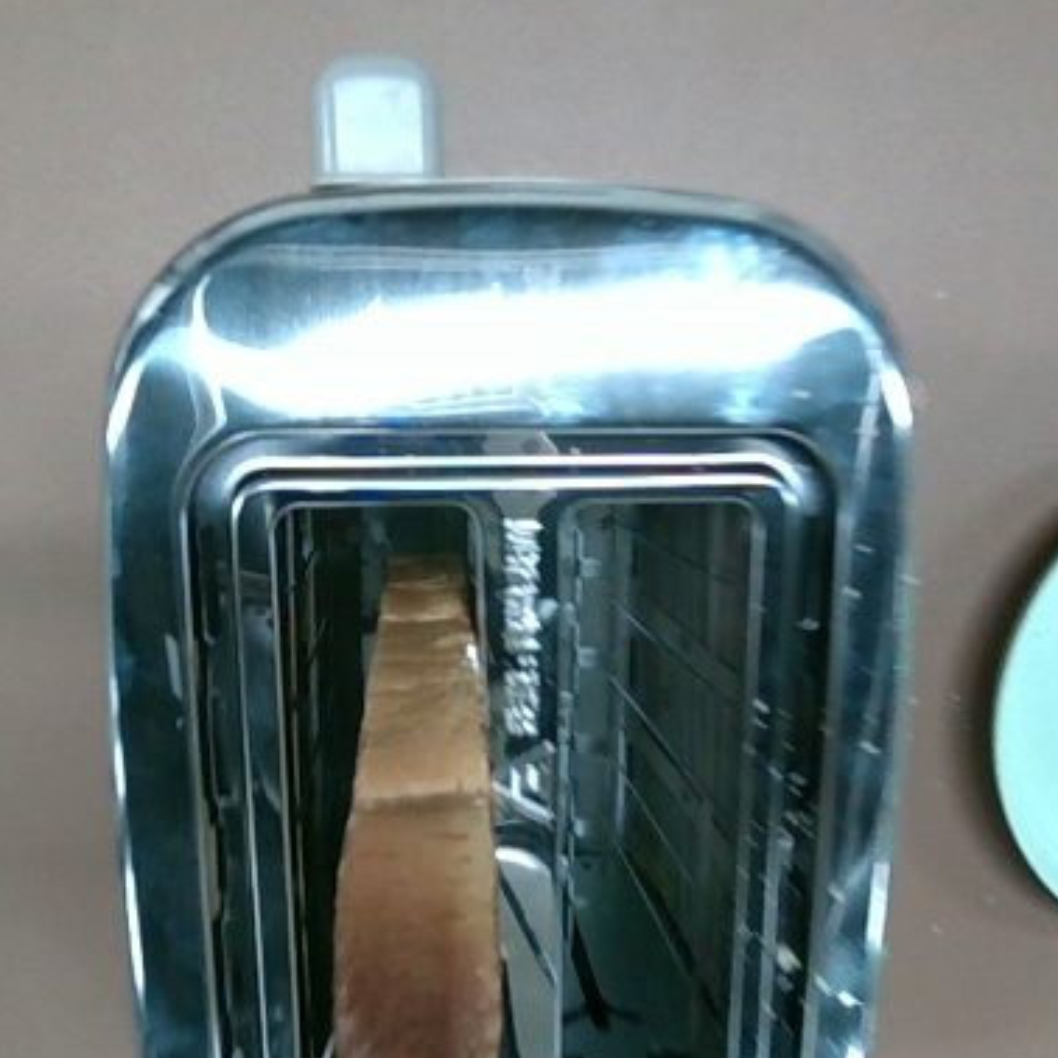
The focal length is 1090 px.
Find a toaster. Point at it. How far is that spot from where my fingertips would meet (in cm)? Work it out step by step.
Where the fingertips would meet: pixel (431, 1018), depth: about 16.4 cm
Toaster: pixel (622, 398), depth: about 19.0 cm
Forward = object depth - fingertip depth = 19.0 - 16.4 = 2.6 cm
Right of the fingertips: about 3.2 cm
Down from the fingertips: about -9.9 cm
Straight-line distance = sqrt(forward^2 + right^2 + down^2) = sqrt(2.6^2 + 3.2^2 + (-9.9)^2) = 10.7 cm
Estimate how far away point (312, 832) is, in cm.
20.5
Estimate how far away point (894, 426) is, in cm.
19.9
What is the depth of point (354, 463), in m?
0.19
